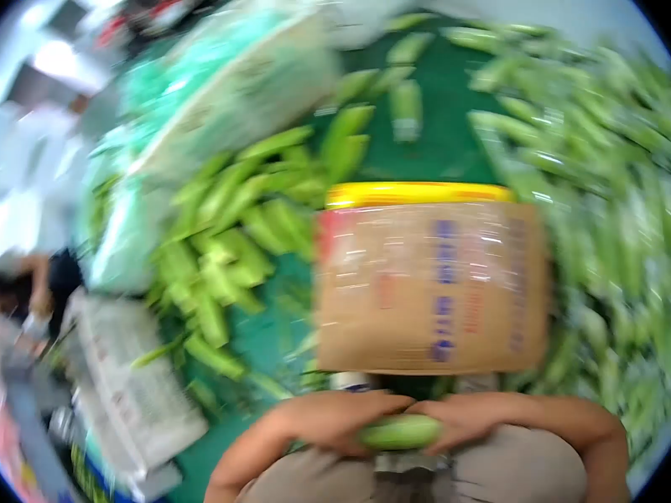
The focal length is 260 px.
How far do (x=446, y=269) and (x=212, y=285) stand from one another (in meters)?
0.62

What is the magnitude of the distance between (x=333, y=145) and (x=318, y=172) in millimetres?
93

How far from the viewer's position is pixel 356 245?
1.458 feet

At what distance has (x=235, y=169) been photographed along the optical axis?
2.196ft

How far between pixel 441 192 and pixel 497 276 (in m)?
0.25

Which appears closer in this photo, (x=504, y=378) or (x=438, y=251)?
(x=438, y=251)

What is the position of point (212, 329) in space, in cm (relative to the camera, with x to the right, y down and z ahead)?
(-37.0, 23.7, 69.5)

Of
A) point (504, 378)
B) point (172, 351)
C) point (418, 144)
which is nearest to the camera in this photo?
point (504, 378)

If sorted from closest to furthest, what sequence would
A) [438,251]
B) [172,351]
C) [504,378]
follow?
[438,251] < [504,378] < [172,351]

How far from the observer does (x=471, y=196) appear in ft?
1.68

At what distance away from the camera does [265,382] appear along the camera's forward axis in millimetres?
670

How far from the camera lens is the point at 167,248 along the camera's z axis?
696 mm

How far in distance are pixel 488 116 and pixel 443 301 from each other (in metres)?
0.53

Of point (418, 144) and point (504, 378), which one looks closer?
point (504, 378)

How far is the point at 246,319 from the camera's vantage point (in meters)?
0.70

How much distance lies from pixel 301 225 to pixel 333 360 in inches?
14.36

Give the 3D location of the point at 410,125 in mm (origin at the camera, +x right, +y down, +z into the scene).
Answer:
(220, -364, 659)

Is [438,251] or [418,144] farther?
[418,144]

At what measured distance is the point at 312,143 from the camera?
0.69 meters

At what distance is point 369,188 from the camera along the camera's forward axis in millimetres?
593

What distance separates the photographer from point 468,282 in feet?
1.25

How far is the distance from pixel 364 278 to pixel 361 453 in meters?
0.28

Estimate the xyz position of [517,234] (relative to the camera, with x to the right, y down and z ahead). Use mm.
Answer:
(317, -29, 367)
